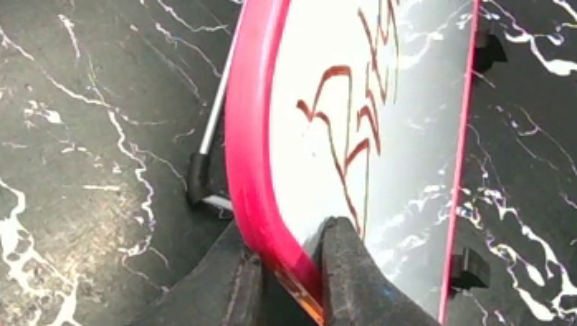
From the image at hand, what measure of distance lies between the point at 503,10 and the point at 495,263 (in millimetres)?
178

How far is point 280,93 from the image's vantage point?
0.112 meters

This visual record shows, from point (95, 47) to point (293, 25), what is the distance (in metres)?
0.296

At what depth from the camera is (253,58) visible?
0.105 meters

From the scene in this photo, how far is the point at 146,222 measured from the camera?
366 mm

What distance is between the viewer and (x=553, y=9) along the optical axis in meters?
0.497

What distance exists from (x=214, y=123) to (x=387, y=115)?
208 mm

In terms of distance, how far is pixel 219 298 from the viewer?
0.321ft

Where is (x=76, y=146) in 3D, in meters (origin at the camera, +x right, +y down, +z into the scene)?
(-0.108, -0.009, 0.369)

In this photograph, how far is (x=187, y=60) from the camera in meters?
0.402

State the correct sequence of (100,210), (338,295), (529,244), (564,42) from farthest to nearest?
(564,42) > (529,244) > (100,210) > (338,295)

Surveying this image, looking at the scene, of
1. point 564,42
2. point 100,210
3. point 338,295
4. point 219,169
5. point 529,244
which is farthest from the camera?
point 564,42

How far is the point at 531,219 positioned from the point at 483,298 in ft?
0.206

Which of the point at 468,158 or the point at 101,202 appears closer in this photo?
the point at 101,202

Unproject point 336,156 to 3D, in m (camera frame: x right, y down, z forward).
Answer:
(0.010, -0.001, 0.148)

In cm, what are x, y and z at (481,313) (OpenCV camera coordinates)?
(11.0, 8.5, 40.4)

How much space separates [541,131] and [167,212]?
0.810 feet

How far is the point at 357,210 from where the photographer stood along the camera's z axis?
171mm

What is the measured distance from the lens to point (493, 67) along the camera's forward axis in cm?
46.5

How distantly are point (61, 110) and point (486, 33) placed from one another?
0.261m

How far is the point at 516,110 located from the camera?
0.458m

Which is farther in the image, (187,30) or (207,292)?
(187,30)

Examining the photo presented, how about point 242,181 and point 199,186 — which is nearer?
point 242,181
